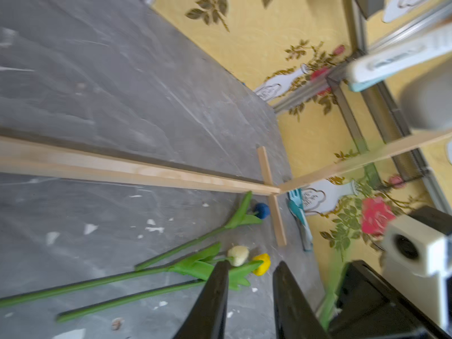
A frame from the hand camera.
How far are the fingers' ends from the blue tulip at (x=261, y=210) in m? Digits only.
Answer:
0.36
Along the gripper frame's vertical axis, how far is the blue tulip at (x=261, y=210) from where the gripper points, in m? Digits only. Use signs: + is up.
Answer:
-0.21
